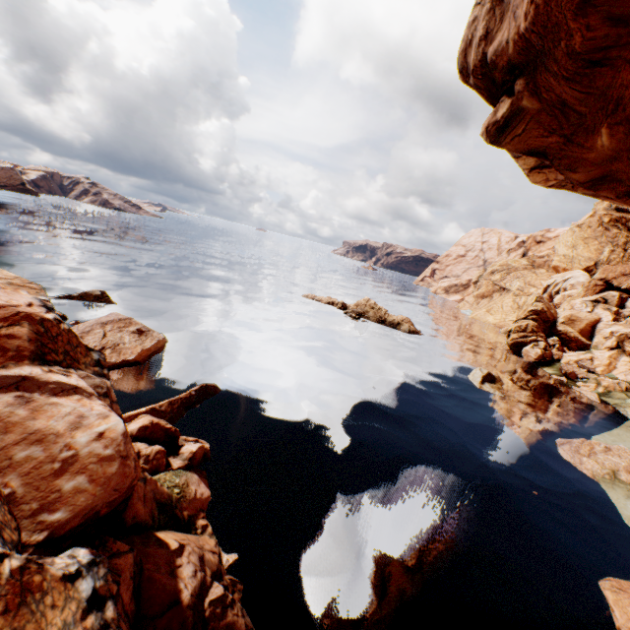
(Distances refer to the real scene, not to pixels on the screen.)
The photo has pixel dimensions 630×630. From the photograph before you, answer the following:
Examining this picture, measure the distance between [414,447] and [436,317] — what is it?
1780 inches

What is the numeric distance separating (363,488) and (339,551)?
2.99 meters

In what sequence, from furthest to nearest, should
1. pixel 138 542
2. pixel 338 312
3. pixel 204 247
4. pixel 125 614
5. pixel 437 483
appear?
1. pixel 204 247
2. pixel 338 312
3. pixel 437 483
4. pixel 138 542
5. pixel 125 614

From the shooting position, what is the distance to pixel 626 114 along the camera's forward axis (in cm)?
1517

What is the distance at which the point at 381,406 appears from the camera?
1920 cm

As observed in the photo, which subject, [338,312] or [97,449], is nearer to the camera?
[97,449]

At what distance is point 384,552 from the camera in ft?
32.3

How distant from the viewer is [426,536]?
10.8 metres

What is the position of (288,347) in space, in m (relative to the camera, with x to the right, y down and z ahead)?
(-2.07, 2.62, 24.98)

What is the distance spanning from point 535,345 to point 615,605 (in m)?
35.4

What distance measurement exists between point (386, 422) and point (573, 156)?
1882 cm

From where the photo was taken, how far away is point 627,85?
14188 millimetres

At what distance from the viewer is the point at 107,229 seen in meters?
67.3

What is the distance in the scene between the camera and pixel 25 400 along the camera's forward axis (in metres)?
4.82

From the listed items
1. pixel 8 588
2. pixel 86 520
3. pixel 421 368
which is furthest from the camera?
pixel 421 368

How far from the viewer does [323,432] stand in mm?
15172

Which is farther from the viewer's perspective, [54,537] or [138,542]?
[138,542]

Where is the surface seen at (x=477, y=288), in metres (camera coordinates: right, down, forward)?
(41.28, -6.61, 79.81)

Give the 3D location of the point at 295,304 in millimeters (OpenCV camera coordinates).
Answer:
(-2455, -1322, 40281)

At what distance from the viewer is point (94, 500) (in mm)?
4578

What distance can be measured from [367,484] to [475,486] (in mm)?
5244

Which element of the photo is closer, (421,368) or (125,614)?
(125,614)

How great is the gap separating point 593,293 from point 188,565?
183 feet
